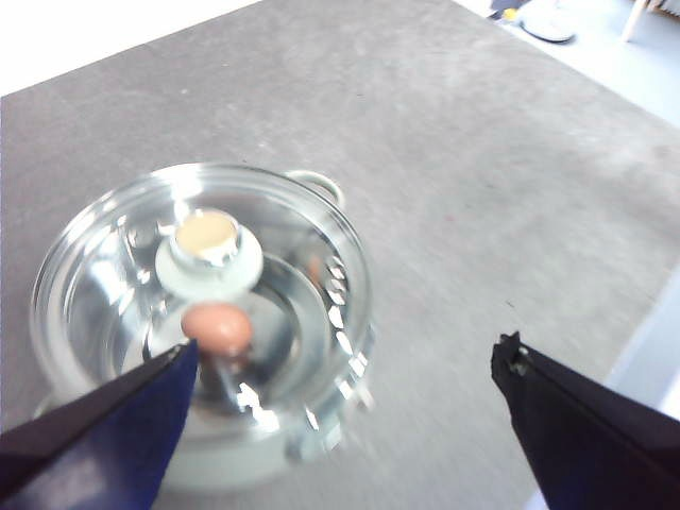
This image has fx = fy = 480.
The lateral correction needed for the lid is to the left.
The pot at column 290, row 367 is located 33 centimetres from the end effector's fingertips.
The estimated depth of the lid from the camera is 32 centimetres.
